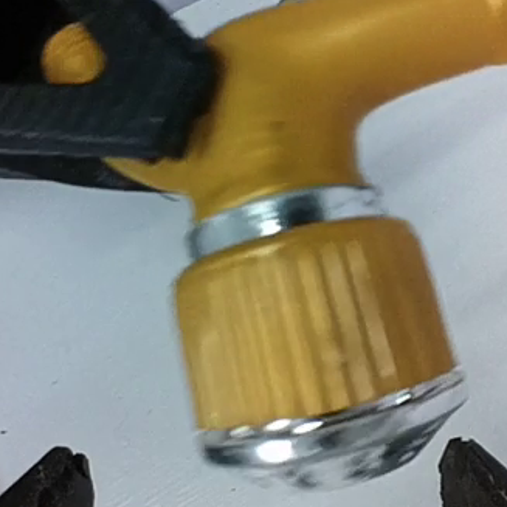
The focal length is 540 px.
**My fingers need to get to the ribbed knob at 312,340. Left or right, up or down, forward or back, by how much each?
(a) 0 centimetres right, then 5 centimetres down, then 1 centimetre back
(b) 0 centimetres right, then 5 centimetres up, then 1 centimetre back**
(b) 0 centimetres right, then 5 centimetres up, then 1 centimetre back

